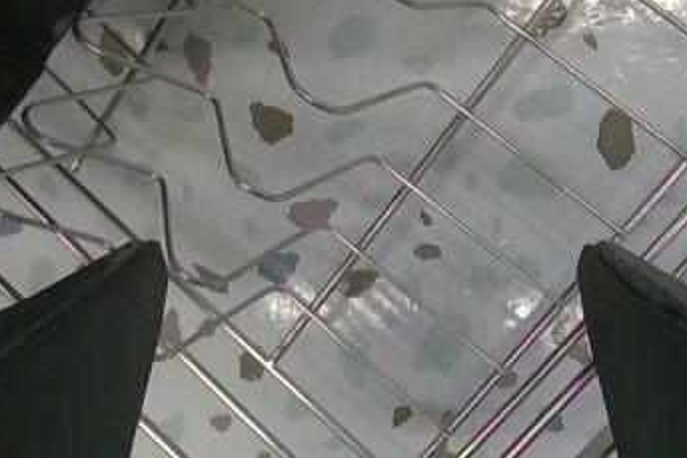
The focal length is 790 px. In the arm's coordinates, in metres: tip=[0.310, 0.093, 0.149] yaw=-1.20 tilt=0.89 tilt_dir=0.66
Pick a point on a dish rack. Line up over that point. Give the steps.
Dish rack: at (596, 23)
Spot straight below the gripper: (503, 204)
Gap right in the picture ≈ 0.032 m
Gap up in the picture ≈ 0.063 m
Picture right, in the arm's axes = (cos(yaw), sin(yaw)) = (cos(-1.20), sin(-1.20)) = (0.362, -0.932)
Picture up, in the arm's axes = (-sin(yaw), cos(yaw)) = (0.932, 0.362)
Move = gap right · picture right + gap up · picture up = 0.032 · (0.362, -0.932) + 0.063 · (0.932, 0.362) = (0.070, -0.007) m
Target = tip + move = (0.310, 0.093) + (0.070, -0.007) = (0.380, 0.086) m
Length of the move = √(0.070² + (-0.007)²) = 0.070 m
Lined up already (within 0.02 m)? 0.070 ≥ 0.02, so no
